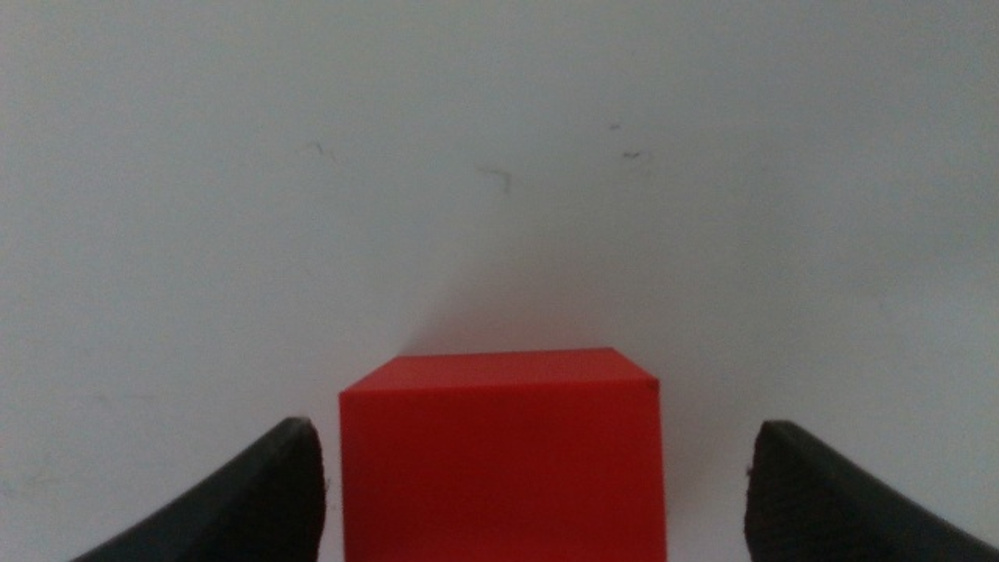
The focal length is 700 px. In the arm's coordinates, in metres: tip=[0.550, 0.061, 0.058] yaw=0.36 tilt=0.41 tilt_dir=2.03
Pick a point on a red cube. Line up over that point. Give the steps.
Red cube: at (503, 453)
Where the gripper would land: (539, 468)
Error right in the picture ~ -0.006 m
Error up in the picture ~ 0.003 m
Picture right, in the arm's axes = (cos(yaw), sin(yaw)) = (cos(0.36), sin(0.36)) = (0.936, 0.352)
Picture up, in the arm's axes = (-sin(yaw), cos(yaw)) = (-0.352, 0.936)
Move = error right * picture right + error up * picture up = -0.006 * (0.936, 0.352) + 0.003 * (-0.352, 0.936) = (-0.007, 0.001) m
Goal = tip + move = (0.550, 0.061) + (-0.007, 0.001) = (0.543, 0.062) m
Length of the move = sqrt((-0.007)**2 + 0.001**2) = 0.007 m
Already lined up (within 0.02 m)? 0.007 < 0.02, so yes
